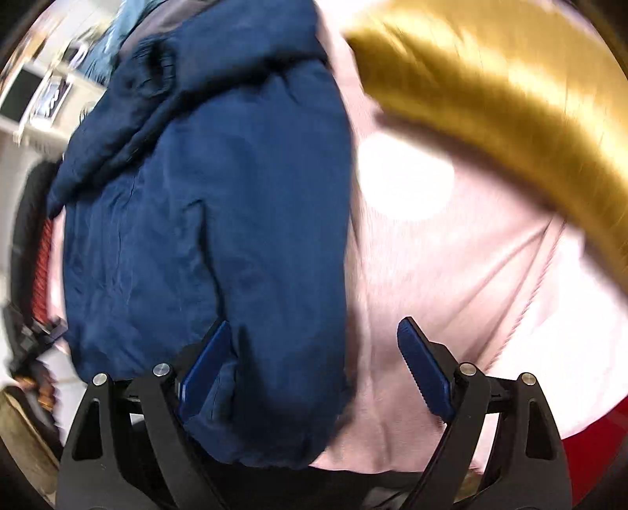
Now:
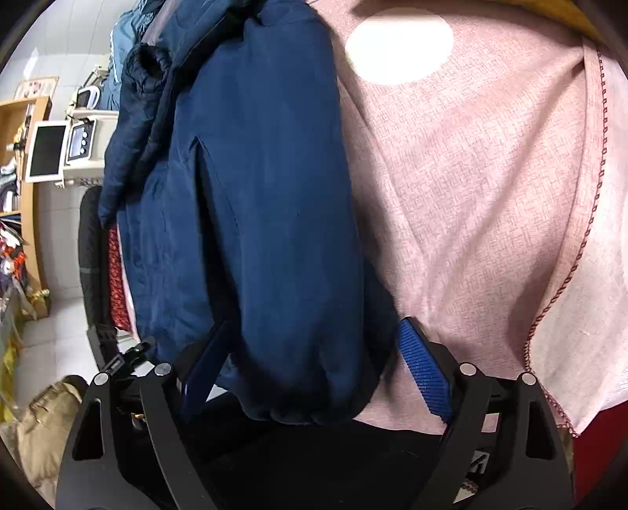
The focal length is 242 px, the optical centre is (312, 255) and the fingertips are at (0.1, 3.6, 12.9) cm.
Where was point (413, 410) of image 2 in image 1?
[352, 455]
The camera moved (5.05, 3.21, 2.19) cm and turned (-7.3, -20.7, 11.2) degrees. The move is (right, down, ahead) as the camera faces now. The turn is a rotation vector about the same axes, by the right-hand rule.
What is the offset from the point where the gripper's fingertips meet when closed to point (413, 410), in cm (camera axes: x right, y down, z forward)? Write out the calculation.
In image 1: (352, 455)
Lens distortion: significant, but it mostly cancels in the depth
Without the rotation = (352, 455) rotated by (7.3, 20.7, -11.2) degrees = (483, 414)
Shift in x = 483 - 413 = 70 px
Pixels from centre = 483 - 312 = 171 px
Depth = (focal length * move right - pixels from centre * move ahead) / shift = (242 * 5.05 - 171 * 2.19) / 70 = (1222.1 - 374.49) / 70 = 847.61 / 70 = 12.1 cm
Right of the camera ~ 6.5 cm
Down from the camera ~ 9.9 cm
Offset = (right, down, depth) - fingertips = (6.5, 9.9, 12.1) - (0.1, 3.6, 12.9) = (6.4, 6.3, -0.8) cm
Between the fingers? no
